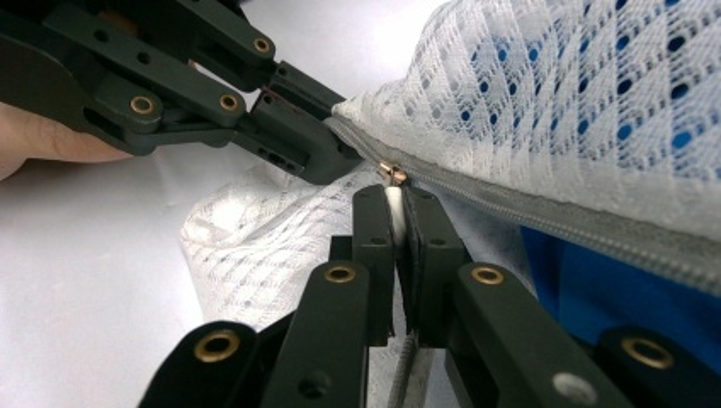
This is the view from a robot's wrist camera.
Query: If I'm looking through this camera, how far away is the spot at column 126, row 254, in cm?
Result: 14.2 cm, roughly.
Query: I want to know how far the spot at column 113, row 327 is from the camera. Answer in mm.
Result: Roughly 129 mm.
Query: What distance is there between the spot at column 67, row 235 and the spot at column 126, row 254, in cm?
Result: That's roughly 3.0 cm.
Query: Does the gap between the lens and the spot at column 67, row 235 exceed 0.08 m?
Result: Yep.
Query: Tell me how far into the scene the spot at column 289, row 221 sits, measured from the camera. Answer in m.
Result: It's about 0.130 m away.
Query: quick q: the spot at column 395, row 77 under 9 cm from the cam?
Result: Nope.
